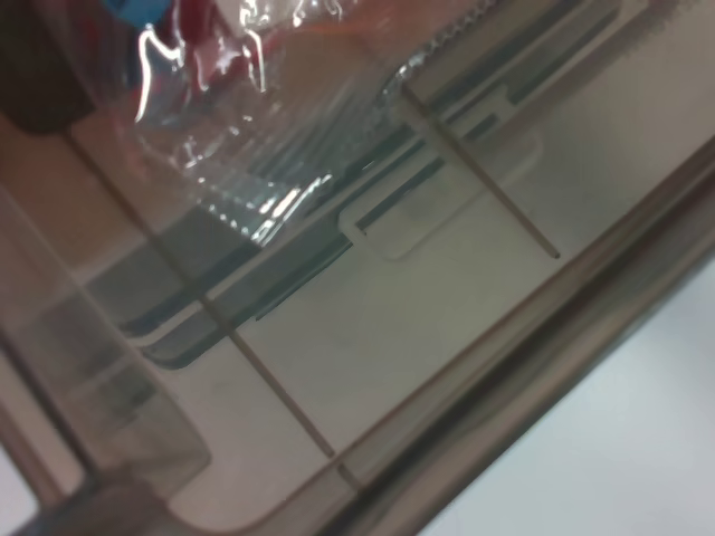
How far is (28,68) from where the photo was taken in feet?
0.482

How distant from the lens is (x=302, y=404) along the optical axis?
0.145 metres

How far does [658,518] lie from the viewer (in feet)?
0.832

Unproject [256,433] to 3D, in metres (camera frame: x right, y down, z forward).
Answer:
(-0.021, 0.033, 0.143)

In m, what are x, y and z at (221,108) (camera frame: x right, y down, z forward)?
(-0.019, -0.024, 0.098)

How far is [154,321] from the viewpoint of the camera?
14.7 cm

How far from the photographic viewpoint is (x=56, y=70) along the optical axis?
0.483ft

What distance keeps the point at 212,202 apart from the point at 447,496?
0.177 ft

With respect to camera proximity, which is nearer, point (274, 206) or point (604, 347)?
point (604, 347)

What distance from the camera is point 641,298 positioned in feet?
0.237

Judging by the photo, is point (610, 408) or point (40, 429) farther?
point (610, 408)

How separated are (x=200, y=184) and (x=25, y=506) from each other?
0.050 m

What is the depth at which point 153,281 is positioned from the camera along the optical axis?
0.148 metres

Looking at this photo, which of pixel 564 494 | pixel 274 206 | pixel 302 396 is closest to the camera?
pixel 274 206

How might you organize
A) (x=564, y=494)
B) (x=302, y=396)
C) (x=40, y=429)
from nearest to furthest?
(x=40, y=429) < (x=302, y=396) < (x=564, y=494)

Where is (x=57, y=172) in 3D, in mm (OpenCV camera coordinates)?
(-65, -22, 149)

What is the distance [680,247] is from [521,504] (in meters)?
0.201

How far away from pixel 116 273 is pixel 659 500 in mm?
212

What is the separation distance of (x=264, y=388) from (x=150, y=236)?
4.1cm

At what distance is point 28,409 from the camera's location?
6.2 cm

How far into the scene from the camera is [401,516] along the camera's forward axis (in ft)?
0.213

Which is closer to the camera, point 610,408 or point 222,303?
point 222,303
